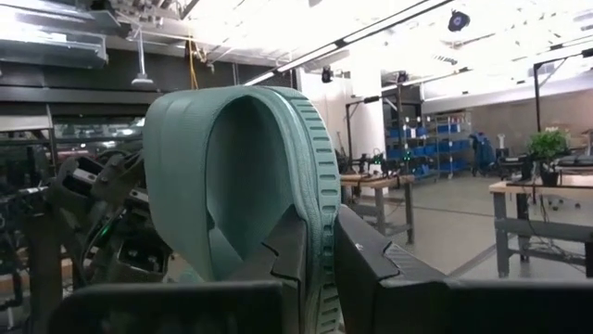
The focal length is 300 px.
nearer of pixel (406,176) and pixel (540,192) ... Pixel (540,192).
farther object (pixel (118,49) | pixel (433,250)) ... Pixel (118,49).
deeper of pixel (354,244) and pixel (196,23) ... Pixel (196,23).
